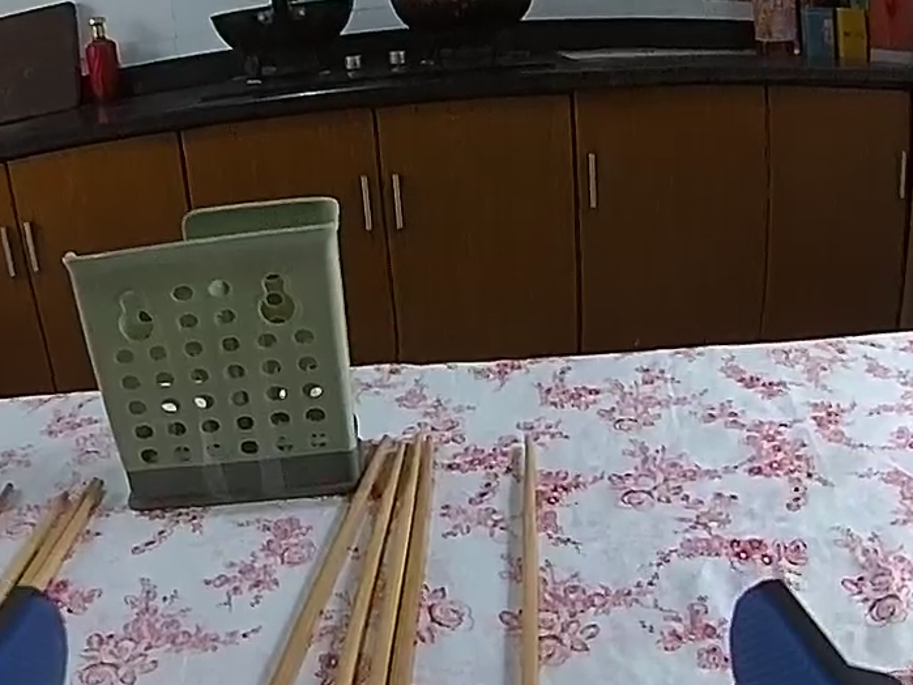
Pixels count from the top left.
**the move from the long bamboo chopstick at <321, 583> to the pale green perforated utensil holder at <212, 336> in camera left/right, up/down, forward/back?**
Left by 0.056 metres / up by 0.109 metres / forward by 0.036 metres.

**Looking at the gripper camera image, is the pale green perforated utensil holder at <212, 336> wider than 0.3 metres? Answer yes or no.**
No.

